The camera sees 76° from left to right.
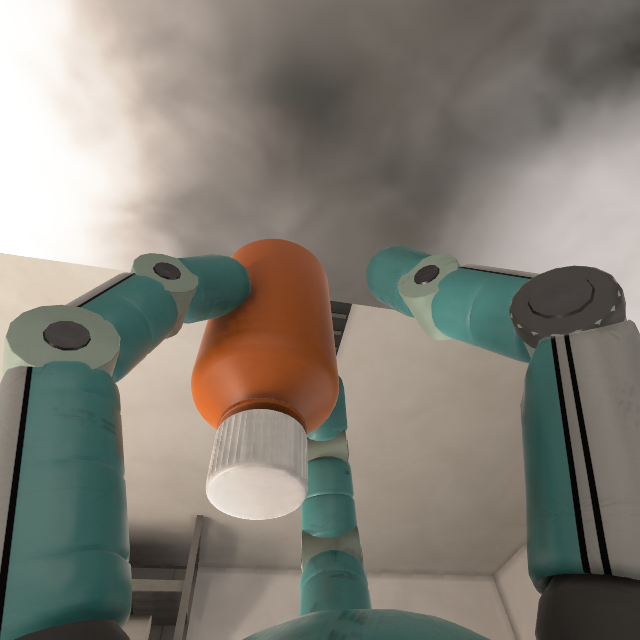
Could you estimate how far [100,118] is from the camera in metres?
0.221

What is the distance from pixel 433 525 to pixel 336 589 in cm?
251.9

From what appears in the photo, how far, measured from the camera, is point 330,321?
13.8 centimetres

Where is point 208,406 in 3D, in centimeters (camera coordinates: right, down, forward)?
(-3.1, 2.4, 11.4)

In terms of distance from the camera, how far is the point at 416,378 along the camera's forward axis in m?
1.619

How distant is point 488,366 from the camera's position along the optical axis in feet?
5.263

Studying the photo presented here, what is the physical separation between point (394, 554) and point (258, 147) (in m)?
2.736

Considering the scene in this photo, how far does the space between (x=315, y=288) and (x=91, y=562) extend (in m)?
0.103

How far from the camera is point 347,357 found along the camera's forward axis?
5.031 feet

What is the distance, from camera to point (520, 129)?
237 mm

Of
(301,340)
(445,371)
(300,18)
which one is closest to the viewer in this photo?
(301,340)

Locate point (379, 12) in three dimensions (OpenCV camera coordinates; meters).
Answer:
(0.029, -0.151, 0.201)

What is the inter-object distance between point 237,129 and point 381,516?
2.323 meters

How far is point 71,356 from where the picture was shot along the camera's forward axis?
2.76 inches

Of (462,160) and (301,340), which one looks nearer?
(301,340)

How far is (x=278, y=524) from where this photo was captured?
2.188m

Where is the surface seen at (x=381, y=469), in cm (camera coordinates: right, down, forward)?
(29.4, 71.4, 195.6)

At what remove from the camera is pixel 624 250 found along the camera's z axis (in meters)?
0.287

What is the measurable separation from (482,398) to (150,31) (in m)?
1.754

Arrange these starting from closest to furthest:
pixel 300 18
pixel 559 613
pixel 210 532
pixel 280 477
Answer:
1. pixel 559 613
2. pixel 280 477
3. pixel 300 18
4. pixel 210 532

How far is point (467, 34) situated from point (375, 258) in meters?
0.165

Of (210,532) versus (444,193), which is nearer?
(444,193)
